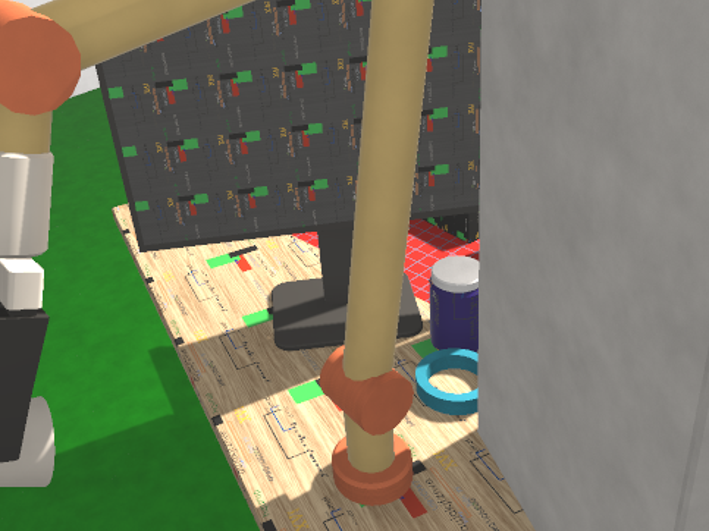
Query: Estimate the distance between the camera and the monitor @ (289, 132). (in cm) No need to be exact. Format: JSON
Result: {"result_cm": 107}
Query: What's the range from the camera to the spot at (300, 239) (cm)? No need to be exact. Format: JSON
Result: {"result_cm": 143}
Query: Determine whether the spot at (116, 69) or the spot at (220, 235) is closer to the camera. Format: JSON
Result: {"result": "spot at (116, 69)"}
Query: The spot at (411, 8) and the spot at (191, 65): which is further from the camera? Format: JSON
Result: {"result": "spot at (191, 65)"}
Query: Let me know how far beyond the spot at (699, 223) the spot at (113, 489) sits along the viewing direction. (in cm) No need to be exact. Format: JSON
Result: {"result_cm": 151}
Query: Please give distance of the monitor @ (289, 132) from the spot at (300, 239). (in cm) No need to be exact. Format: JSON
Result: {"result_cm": 38}
